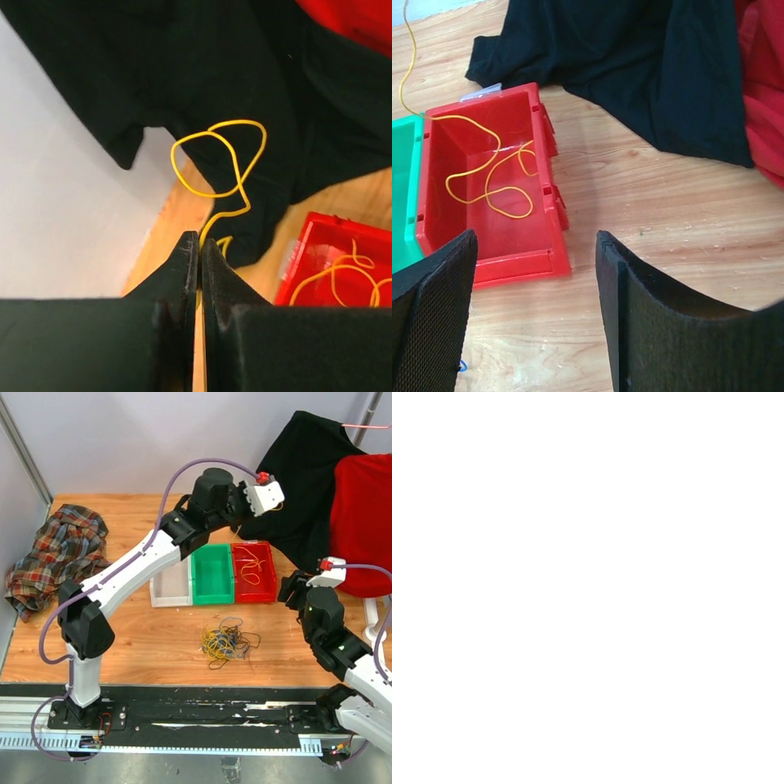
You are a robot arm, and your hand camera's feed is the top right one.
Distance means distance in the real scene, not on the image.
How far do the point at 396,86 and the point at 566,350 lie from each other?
43.8cm

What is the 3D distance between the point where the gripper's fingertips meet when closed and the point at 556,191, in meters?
0.15

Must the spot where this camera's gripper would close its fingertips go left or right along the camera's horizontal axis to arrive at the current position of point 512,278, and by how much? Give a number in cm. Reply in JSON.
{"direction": "left", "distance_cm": 4.4}

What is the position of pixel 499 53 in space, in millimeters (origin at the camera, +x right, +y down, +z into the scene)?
(-102, -164, 394)

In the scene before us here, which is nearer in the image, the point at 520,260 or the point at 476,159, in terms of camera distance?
the point at 520,260

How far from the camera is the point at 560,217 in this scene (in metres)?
0.30

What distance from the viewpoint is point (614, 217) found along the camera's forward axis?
0.35 meters

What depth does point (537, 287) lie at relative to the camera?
0.33 meters

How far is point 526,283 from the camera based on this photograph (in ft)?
1.08

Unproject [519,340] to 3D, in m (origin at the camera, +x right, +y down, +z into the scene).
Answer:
(-0.061, 0.129, 0.308)

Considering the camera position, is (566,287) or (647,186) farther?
(647,186)

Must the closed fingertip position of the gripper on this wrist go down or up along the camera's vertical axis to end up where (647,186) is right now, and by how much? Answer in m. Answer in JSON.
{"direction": "up", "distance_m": 0.029}

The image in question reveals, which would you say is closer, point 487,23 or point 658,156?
point 658,156

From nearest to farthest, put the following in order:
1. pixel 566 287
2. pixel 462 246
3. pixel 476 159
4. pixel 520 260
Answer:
pixel 462 246, pixel 520 260, pixel 566 287, pixel 476 159

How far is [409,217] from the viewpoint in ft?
0.95

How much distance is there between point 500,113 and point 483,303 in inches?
7.44

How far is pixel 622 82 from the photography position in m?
0.40

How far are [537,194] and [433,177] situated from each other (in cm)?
10.7

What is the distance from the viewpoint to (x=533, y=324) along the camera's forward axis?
1.027 feet

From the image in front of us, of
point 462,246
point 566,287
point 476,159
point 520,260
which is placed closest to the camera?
point 462,246

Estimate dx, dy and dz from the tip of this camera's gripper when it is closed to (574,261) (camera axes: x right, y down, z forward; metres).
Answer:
(0.008, 0.043, 0.186)

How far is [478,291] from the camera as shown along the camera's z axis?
0.33 meters

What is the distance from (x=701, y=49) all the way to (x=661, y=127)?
75 mm

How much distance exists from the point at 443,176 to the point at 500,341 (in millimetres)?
165

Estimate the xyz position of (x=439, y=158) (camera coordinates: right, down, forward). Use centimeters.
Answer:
(-14.7, -3.8, 33.4)

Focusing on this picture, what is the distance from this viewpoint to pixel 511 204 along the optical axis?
368 millimetres

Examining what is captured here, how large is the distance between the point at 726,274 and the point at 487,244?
0.735ft
